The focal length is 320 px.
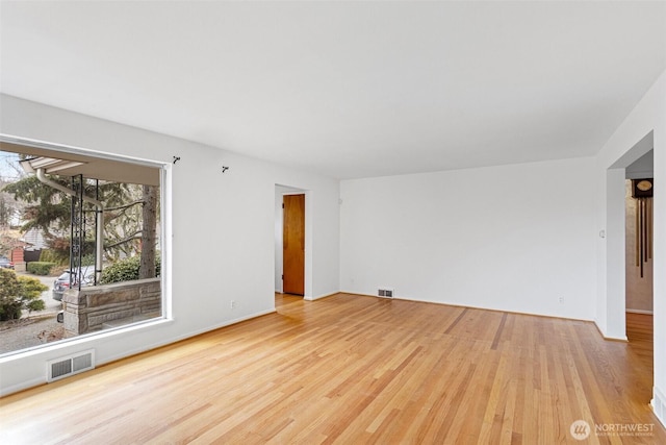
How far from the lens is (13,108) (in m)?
2.67

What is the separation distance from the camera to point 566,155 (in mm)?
4855

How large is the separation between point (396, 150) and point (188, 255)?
3.11m

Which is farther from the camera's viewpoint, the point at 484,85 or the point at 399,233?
the point at 399,233

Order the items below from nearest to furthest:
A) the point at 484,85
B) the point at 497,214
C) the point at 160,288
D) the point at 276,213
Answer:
the point at 484,85, the point at 160,288, the point at 497,214, the point at 276,213

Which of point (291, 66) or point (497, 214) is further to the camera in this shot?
point (497, 214)

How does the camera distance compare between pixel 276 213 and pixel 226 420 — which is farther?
pixel 276 213

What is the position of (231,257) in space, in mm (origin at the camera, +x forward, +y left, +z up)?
(4629, 1447, -504)

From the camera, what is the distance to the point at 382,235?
6.71 m

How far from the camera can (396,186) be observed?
21.5 feet

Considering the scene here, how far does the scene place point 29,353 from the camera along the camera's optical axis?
280 cm

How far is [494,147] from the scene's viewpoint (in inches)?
173

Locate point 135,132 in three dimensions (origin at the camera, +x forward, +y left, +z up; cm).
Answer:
(352, 214, 97)

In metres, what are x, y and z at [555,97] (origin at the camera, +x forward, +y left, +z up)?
(2.72, -1.86, 1.05)

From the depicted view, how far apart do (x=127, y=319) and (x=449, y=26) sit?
4.15m

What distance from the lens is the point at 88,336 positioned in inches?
127

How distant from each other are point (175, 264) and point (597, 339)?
5.33 meters

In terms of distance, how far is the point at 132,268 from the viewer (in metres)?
3.82

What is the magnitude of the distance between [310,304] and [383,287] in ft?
5.35

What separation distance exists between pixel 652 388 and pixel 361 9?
3716 mm

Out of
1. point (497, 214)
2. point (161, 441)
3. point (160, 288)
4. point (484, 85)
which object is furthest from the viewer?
point (497, 214)

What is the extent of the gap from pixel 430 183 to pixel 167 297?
4.78 m

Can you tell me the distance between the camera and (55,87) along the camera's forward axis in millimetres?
2512
